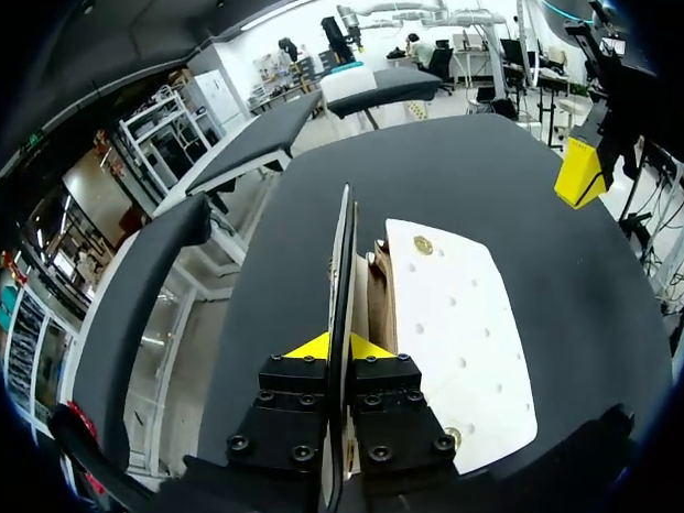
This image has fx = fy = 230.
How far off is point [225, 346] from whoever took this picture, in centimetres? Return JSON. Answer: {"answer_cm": 31.2}
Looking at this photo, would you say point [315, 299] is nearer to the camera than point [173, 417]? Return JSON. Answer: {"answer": true}
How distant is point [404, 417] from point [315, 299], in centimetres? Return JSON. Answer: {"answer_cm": 26.0}
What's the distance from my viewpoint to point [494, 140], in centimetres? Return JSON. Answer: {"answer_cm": 42.0}
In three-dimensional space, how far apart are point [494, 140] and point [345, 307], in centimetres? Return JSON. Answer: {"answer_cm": 57.1}
